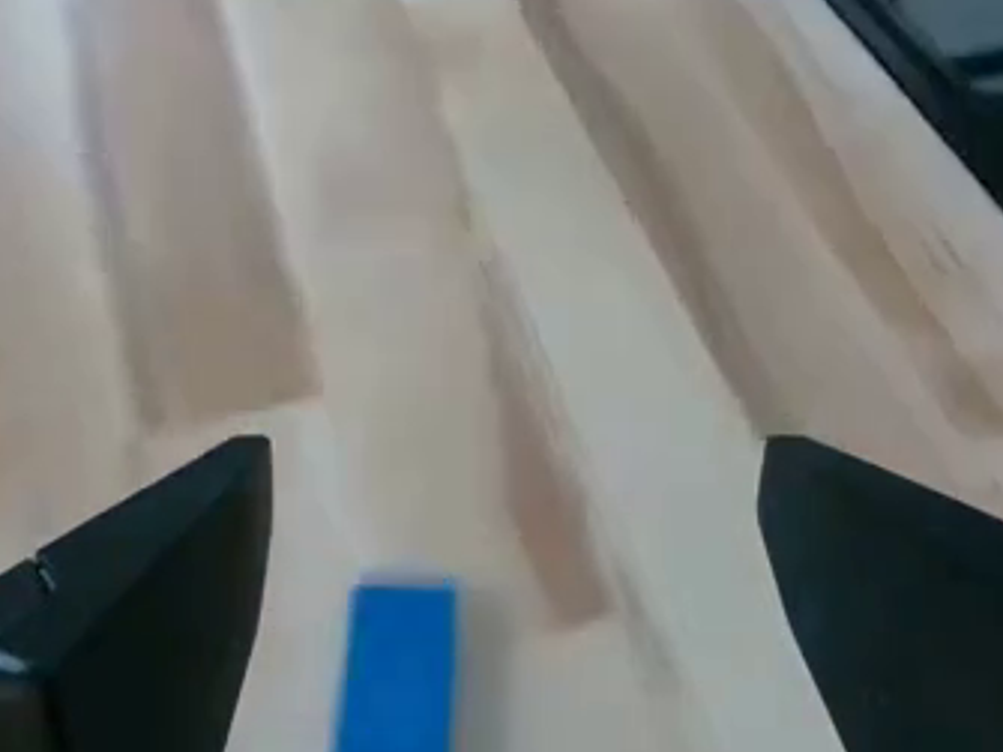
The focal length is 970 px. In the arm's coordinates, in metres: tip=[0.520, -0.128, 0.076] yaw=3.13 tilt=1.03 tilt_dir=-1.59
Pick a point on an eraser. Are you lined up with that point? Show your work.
Eraser: at (393, 699)
Where the gripper would land, going straight down: (503, 724)
Error right in the image ≈ -0.020 m
Error up in the image ≈ 0.002 m
Image right, in the arm's axes = (cos(yaw), sin(yaw)) = (cos(3.13), sin(3.13)) = (-1.000, 0.012)
Image up, in the arm's axes = (-sin(yaw), cos(yaw)) = (-0.012, -1.000)
Move = error right × image right + error up × image up = -0.020 × (-1.000, 0.012) + 0.002 × (-0.012, -1.000) = (0.020, -0.002) m
Target = tip + move = (0.520, -0.128) + (0.020, -0.002) = (0.540, -0.130) m
Distance to move = √(0.020² + (-0.002)²) = 0.02010 m
Lined up (within 0.02 m)? 0.02010 ≥ 0.02, so no
